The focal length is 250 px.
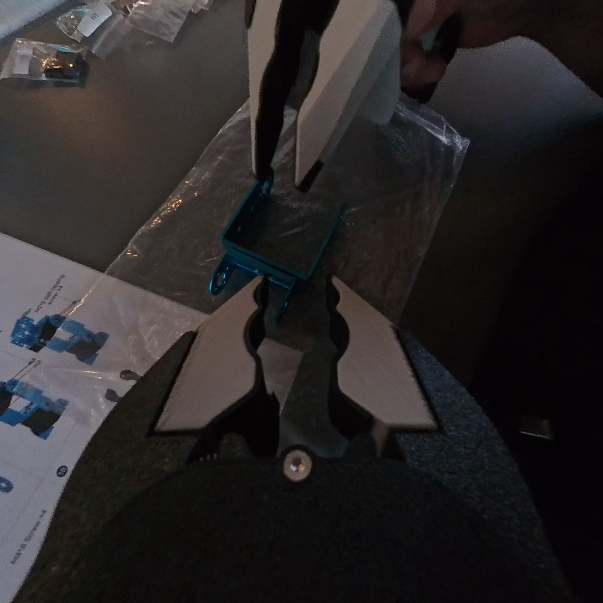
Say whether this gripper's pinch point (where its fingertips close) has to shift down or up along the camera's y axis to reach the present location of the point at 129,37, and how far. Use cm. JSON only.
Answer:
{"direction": "up", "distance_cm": 20.9}

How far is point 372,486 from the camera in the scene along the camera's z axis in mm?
49

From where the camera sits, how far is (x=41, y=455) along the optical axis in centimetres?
13.1

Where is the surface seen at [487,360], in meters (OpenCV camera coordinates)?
(0.116, 0.037, 0.158)

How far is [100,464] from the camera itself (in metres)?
0.055

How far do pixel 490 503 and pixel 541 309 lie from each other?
164 mm

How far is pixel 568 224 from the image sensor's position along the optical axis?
0.618ft

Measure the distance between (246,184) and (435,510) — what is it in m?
0.195

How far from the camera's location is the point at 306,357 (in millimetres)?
153

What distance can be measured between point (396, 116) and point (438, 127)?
0.117 feet

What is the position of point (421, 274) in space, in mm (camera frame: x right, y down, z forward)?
(82, -19, 172)

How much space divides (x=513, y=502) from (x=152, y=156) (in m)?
0.250

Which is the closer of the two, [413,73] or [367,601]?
[367,601]

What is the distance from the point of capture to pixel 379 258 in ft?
0.568

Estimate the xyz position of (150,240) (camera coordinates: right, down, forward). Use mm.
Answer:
(-100, -40, 168)

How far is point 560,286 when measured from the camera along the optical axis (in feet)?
0.531

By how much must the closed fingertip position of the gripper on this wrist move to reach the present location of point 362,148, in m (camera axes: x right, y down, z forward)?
(0.047, -0.105, 0.045)

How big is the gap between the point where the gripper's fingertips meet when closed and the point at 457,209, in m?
0.132

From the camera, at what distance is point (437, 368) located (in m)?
0.078

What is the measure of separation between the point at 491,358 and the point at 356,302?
11.3cm

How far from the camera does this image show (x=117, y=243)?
0.166 metres

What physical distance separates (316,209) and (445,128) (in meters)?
0.135

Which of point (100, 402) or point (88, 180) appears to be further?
point (88, 180)

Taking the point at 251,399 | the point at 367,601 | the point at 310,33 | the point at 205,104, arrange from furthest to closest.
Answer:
the point at 205,104 → the point at 310,33 → the point at 251,399 → the point at 367,601

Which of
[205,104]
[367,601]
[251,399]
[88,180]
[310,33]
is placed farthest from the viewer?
[205,104]

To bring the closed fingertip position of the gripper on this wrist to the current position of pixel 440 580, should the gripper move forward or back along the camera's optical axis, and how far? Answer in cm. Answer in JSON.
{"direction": "back", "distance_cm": 11.4}

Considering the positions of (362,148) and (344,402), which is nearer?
(344,402)
